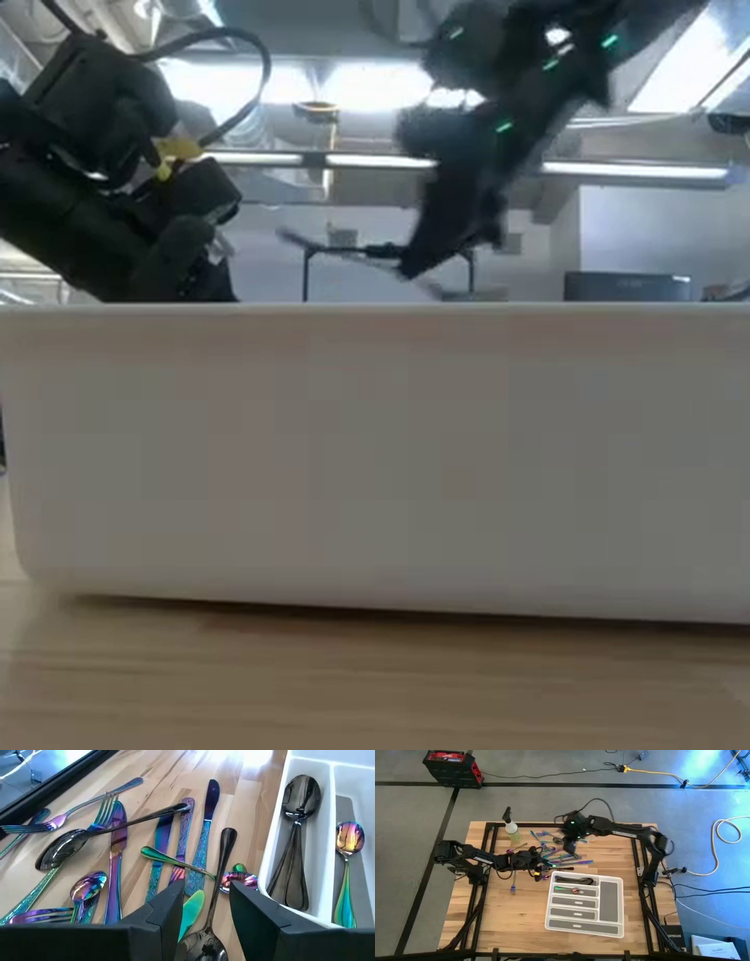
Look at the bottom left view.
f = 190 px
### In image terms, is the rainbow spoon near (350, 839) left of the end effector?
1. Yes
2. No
2.

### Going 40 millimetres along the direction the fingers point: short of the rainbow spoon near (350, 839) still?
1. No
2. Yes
2.

